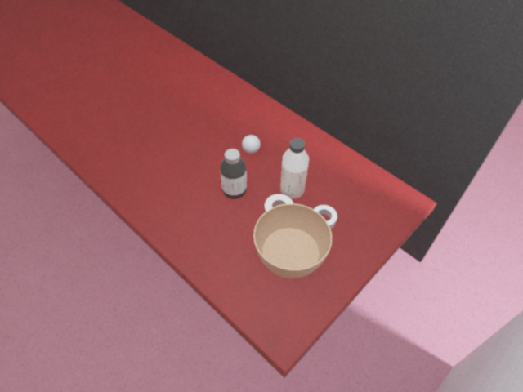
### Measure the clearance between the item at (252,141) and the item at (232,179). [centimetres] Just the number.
7.6

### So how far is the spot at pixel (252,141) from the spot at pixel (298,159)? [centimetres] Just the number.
17.6

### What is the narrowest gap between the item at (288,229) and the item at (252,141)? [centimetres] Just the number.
20.0

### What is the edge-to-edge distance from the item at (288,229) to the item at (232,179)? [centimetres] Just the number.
9.9

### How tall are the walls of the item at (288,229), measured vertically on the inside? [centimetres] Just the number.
6.3

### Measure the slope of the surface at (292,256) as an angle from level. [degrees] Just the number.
0

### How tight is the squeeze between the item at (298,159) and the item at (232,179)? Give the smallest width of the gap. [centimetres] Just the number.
7.6

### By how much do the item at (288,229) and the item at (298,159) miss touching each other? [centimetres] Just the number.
6.2

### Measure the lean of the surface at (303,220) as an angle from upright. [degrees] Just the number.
16

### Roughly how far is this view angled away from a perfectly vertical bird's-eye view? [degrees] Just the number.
37

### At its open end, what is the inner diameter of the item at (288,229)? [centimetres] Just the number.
14.5

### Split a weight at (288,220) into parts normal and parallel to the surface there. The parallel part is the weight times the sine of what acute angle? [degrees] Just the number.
72

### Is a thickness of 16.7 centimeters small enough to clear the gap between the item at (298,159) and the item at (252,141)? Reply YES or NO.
NO

